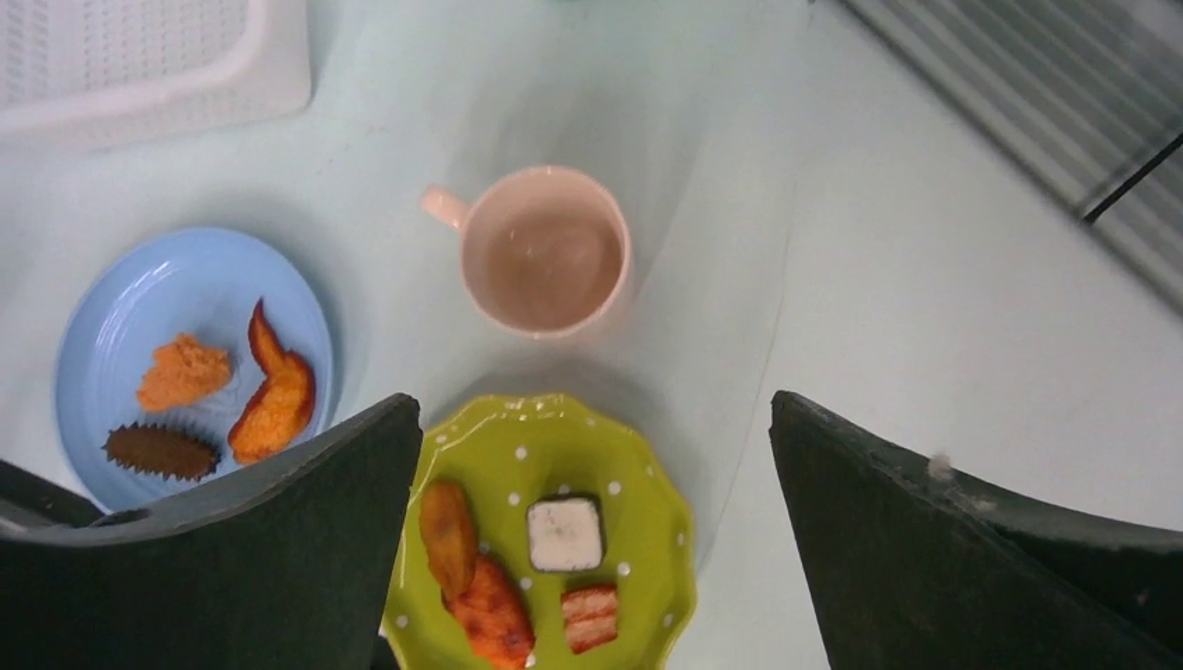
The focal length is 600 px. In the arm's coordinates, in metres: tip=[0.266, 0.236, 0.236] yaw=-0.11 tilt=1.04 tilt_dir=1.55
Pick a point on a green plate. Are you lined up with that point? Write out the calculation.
Green plate: pixel (523, 447)
Spot straight below the gripper: (657, 419)
Offset right in the image ≈ -0.081 m
Offset up in the image ≈ -0.016 m
Image right, in the arm's axes = (cos(yaw), sin(yaw)) = (cos(-0.11), sin(-0.11)) = (0.994, -0.110)
Image up, in the arm's axes = (-sin(yaw), cos(yaw)) = (0.110, 0.994)
Move = offset right · image right + offset up · image up = -0.081 · (0.994, -0.110) + (-0.016) · (0.110, 0.994) = (-0.082, -0.007) m
Goal = tip + move = (0.266, 0.236) + (-0.082, -0.007) = (0.184, 0.229) m
Length of the move = √((-0.082)² + (-0.007)²) = 0.082 m
Lined up (within 0.02 m)? 0.082 ≥ 0.02, so no
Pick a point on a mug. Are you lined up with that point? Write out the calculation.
Mug: pixel (544, 229)
Spot straight below the gripper: (657, 419)
Offset right in the image ≈ -0.063 m
Offset up in the image ≈ 0.113 m
Image right, in the arm's axes = (cos(yaw), sin(yaw)) = (cos(-0.11), sin(-0.11)) = (0.994, -0.110)
Image up, in the arm's axes = (-sin(yaw), cos(yaw)) = (0.110, 0.994)
Move = offset right · image right + offset up · image up = -0.063 · (0.994, -0.110) + 0.113 · (0.110, 0.994) = (-0.050, 0.119) m
Goal = tip + move = (0.266, 0.236) + (-0.050, 0.119) = (0.216, 0.355) m
Length of the move = √((-0.050)² + 0.119²) = 0.129 m
Lined up (within 0.02 m)? 0.129 ≥ 0.02, so no
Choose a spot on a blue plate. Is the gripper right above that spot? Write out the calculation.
Blue plate: pixel (190, 279)
Spot straight below the gripper: (657, 419)
Offset right in the image ≈ -0.318 m
Offset up in the image ≈ 0.097 m
Image right, in the arm's axes = (cos(yaw), sin(yaw)) = (cos(-0.11), sin(-0.11)) = (0.994, -0.110)
Image up, in the arm's axes = (-sin(yaw), cos(yaw)) = (0.110, 0.994)
Move = offset right · image right + offset up · image up = -0.318 · (0.994, -0.110) + 0.097 · (0.110, 0.994) = (-0.305, 0.131) m
Goal = tip + move = (0.266, 0.236) + (-0.305, 0.131) = (-0.039, 0.367) m
Length of the move = √((-0.305)² + 0.131²) = 0.332 m
Lined up (within 0.02 m)? 0.332 ≥ 0.02, so no
